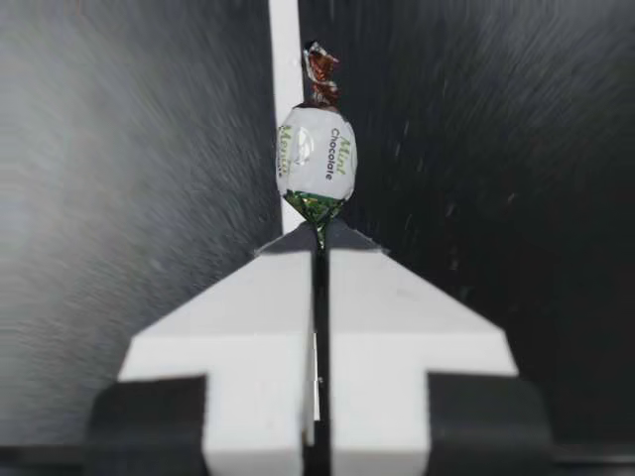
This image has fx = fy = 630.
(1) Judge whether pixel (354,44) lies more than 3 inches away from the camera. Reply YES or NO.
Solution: YES
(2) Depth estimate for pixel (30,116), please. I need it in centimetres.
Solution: 21.1 centimetres
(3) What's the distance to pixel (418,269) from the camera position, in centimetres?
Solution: 21.0 centimetres
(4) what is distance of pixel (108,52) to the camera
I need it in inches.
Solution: 8.1 inches
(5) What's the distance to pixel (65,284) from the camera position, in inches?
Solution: 8.4 inches
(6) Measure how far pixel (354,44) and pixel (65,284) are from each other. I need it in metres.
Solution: 0.125 metres
